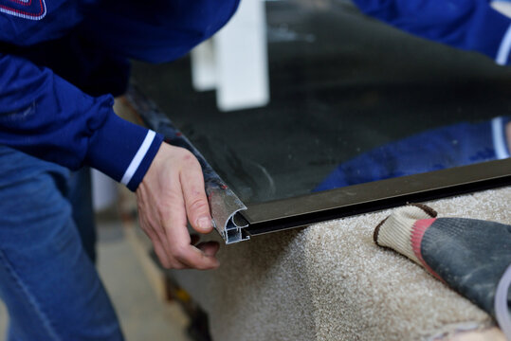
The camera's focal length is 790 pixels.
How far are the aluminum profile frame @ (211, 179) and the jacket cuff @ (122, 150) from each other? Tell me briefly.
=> 3.9 inches
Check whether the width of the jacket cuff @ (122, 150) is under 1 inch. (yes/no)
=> no
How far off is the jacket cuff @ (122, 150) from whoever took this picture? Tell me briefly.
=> 32.6 inches from the camera.
